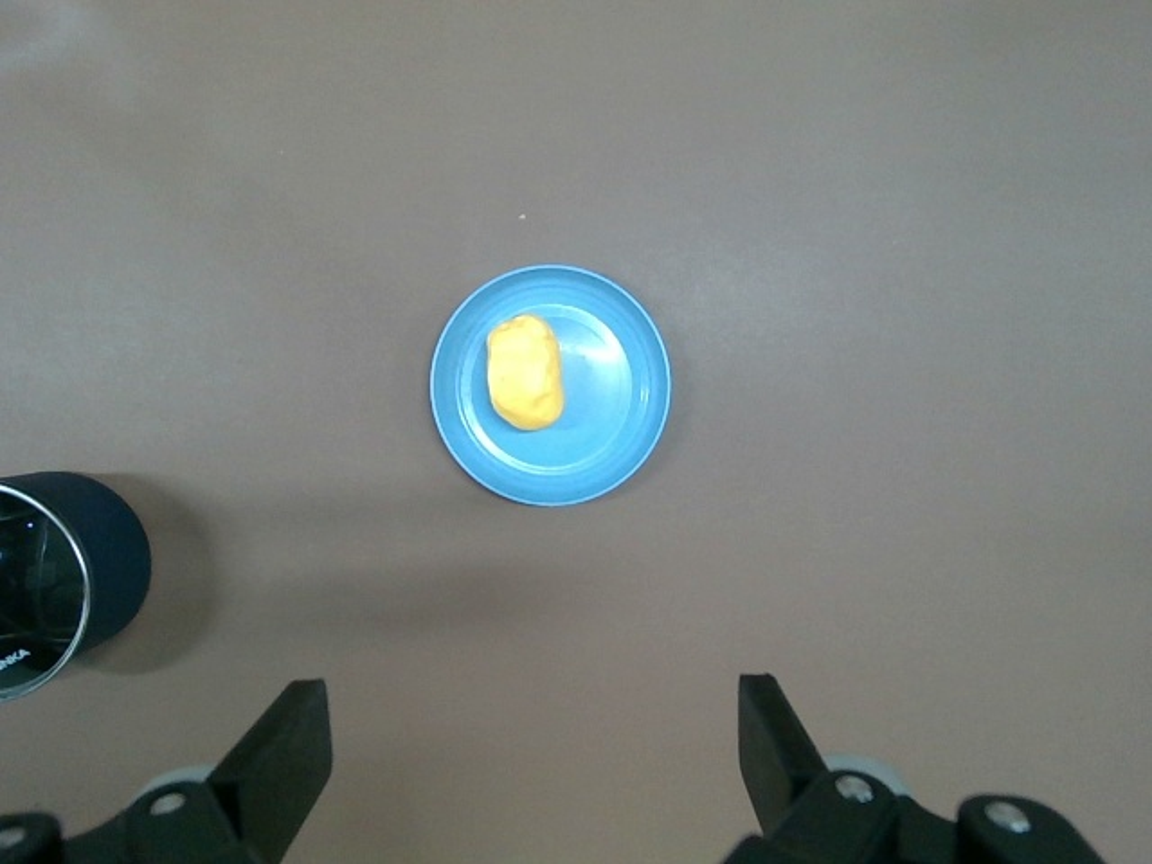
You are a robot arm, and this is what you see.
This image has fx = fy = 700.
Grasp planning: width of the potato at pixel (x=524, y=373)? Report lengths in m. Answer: Approx. 0.058 m
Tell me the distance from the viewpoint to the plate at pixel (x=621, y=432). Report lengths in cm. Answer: Approx. 58.3 cm
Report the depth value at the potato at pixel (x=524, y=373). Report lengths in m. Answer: Approx. 0.540 m
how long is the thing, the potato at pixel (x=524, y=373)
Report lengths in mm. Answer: Approx. 89 mm
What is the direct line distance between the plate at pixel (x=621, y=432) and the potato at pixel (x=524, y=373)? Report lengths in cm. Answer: Approx. 10.0 cm
